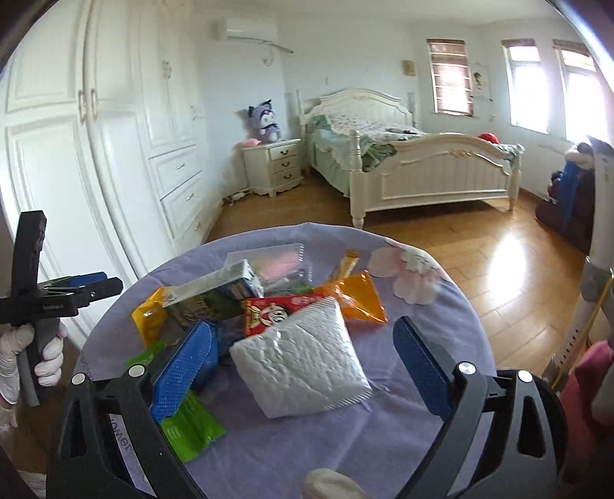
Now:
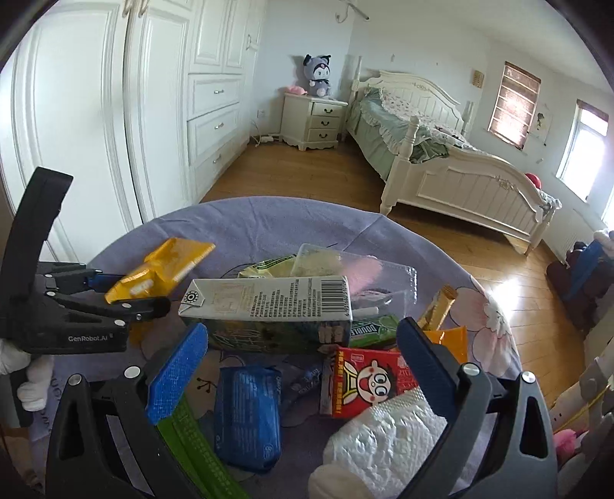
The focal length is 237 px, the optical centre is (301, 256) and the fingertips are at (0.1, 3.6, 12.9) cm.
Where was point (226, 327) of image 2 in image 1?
[187, 306]
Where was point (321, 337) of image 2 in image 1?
[235, 295]
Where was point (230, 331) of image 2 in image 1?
[190, 308]
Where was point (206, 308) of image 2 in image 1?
[176, 299]
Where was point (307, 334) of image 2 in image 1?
[227, 295]
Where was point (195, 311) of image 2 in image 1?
[171, 303]
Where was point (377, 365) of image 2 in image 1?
[275, 305]
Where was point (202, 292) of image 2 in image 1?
[175, 293]
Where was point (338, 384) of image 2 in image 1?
[247, 318]
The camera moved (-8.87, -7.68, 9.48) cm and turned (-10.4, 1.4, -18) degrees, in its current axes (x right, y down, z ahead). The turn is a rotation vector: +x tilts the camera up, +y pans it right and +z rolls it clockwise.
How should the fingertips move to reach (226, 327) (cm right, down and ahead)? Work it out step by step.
Match in image 1: (187, 306)
Lens distortion: large, but it mostly cancels out here
With the camera's turn undone = (187, 306) rotated by (10.4, -1.4, 18) degrees = (178, 225)
Shift in y = 225 − 327 = -102 px
Pixels from centre = 225 − 256 = -31 px
Depth = (focal length × move down − pixels from centre × move ahead) ÷ shift = (237 × (-7.68) − (-31) × 9.48) ÷ (-102) = (-1820.16 − (-293.88)) ÷ (-102) = -1526.28 ÷ (-102) = 15.0 cm
Right of the camera ≈ -5.1 cm
Down from the camera ≈ 4.8 cm
From the fingertips = (right, down, depth) − fingertips = (-5.1, 4.8, 15.0) − (0.1, 3.6, 12.9) = (-5.2, 1.2, 2.1) cm
Between the fingers? no
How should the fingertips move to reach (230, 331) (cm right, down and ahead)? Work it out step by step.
Match in image 1: (190, 308)
Lens distortion: small
With the camera's turn undone = (190, 308) rotated by (10.4, -1.4, 18) degrees = (180, 228)
Shift in y = 228 − 331 = -103 px
Pixels from centre = 228 − 256 = -28 px
Depth = (focal length × move down − pixels from centre × move ahead) ÷ shift = (237 × (-7.68) − (-28) × 9.48) ÷ (-103) = (-1820.16 − (-265.44)) ÷ (-103) = -1554.72 ÷ (-103) = 15.1 cm
Right of the camera ≈ -4.8 cm
Down from the camera ≈ 5.2 cm
From the fingertips = (right, down, depth) − fingertips = (-4.8, 5.2, 15.1) − (0.1, 3.6, 12.9) = (-4.9, 1.6, 2.2) cm
Between the fingers? no
